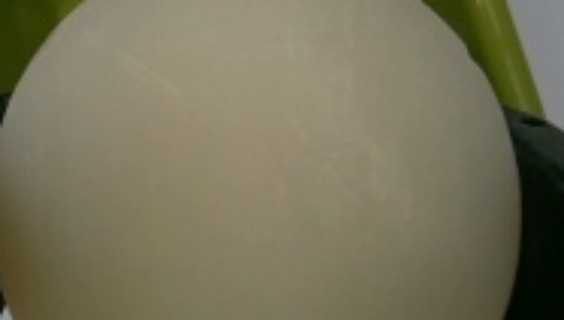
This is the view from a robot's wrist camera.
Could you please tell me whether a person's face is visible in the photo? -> No, there isn't one.
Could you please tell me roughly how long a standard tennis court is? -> A standard tennis court is about 23.8 metres long.
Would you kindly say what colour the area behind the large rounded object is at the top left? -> Green
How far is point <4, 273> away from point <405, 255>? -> 4.6 centimetres
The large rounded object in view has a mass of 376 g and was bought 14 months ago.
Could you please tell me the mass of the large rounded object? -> The large rounded object has a mass of 376 g.
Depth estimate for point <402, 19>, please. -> 7.5 centimetres
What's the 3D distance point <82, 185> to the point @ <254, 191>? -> 1.9 centimetres
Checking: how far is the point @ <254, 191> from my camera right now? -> 7.1 centimetres
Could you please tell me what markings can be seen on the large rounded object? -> Faint pale streaks or smudges
